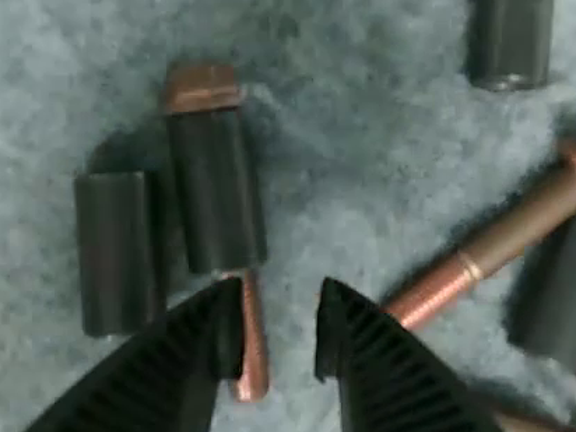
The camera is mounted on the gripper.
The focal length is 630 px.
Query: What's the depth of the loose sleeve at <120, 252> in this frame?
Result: 126 millimeters
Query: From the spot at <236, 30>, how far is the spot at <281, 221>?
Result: 44 millimeters
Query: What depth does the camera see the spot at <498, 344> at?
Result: 149 millimeters
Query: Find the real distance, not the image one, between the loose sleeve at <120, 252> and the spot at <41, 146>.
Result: 30 millimeters
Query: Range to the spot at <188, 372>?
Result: 102 millimeters
